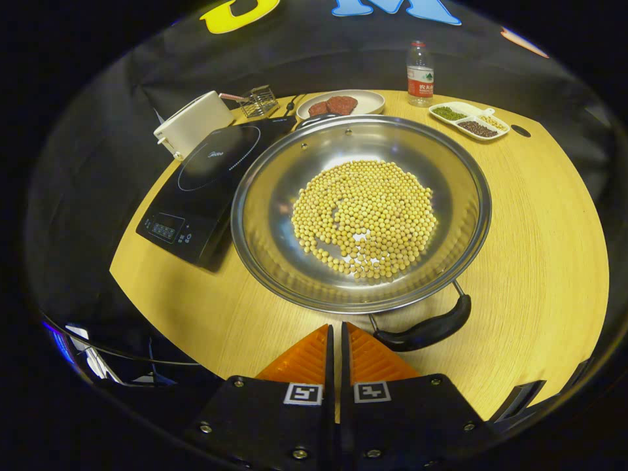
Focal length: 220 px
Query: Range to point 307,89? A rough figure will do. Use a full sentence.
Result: In camera coordinates, point 307,89 has a depth of 54 centimeters.
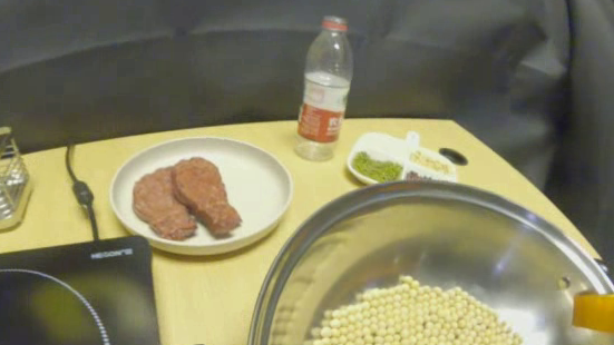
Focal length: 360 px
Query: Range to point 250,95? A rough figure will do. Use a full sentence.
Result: In camera coordinates, point 250,95 has a depth of 58 centimeters.
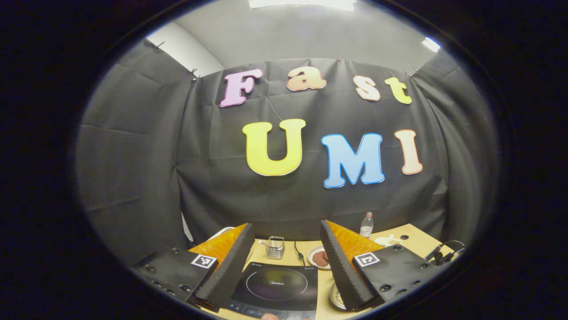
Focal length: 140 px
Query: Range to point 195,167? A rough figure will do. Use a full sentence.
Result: In camera coordinates, point 195,167 has a depth of 80 centimeters.
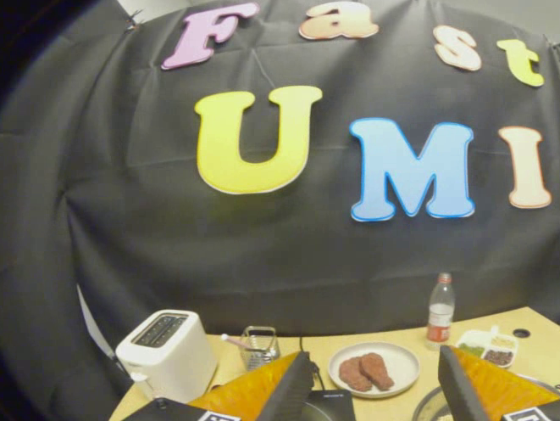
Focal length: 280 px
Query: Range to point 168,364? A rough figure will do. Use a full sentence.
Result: In camera coordinates, point 168,364 has a depth of 42 centimeters.
